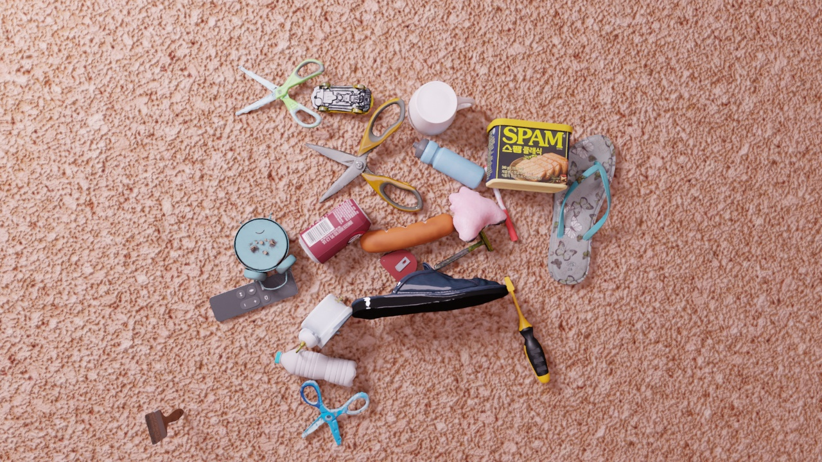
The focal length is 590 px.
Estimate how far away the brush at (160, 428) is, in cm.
92.8
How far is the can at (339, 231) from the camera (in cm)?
98.0
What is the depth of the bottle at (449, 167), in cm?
100.4
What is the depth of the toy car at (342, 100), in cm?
99.3
